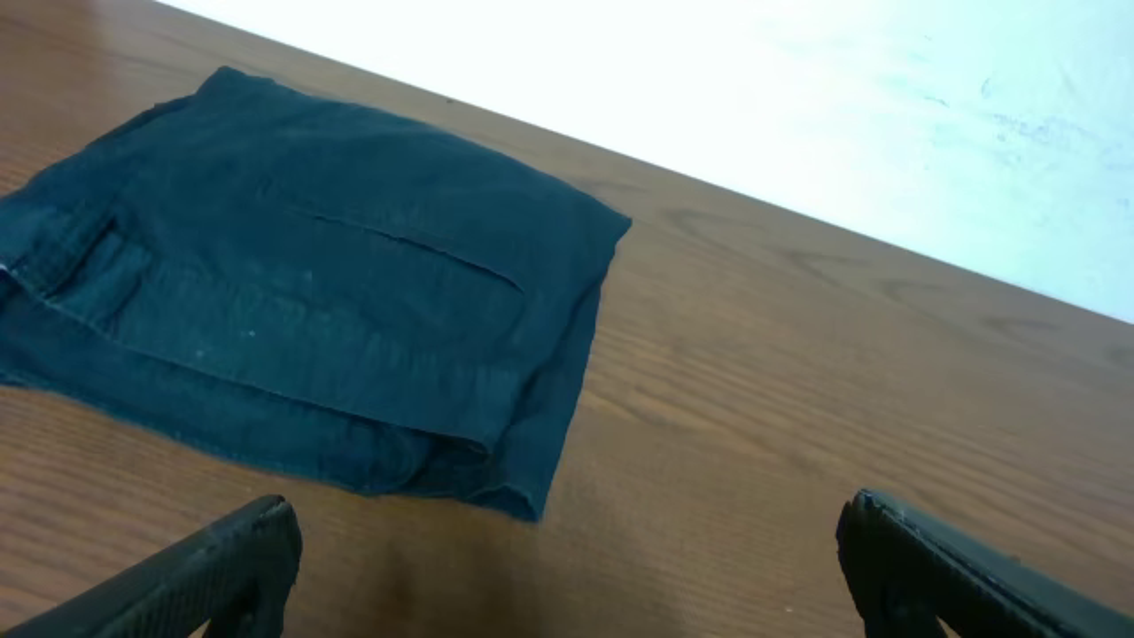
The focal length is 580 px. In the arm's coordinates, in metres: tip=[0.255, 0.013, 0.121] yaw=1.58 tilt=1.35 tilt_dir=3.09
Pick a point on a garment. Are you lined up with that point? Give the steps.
Garment: pixel (302, 280)
Going straight down, the gripper lands: below the picture
Gap right in the picture ≈ -0.098 m
Gap up in the picture ≈ 0.156 m
Picture right, in the arm's axes = (cos(yaw), sin(yaw)) = (cos(1.58), sin(1.58)) = (-0.009, 1.000)
Picture up, in the arm's axes = (-sin(yaw), cos(yaw)) = (-1.000, -0.009)
Move = gap right * picture right + gap up * picture up = -0.098 * (-0.009, 1.000) + 0.156 * (-1.000, -0.009) = (-0.155, -0.099) m
Goal = tip + move = (0.255, 0.013) + (-0.155, -0.099) = (0.100, -0.086) m
Length of the move = sqrt((-0.155)^2 + (-0.099)^2) = 0.184 m
Lined up (within 0.02 m)? 0.184 >= 0.02, so no
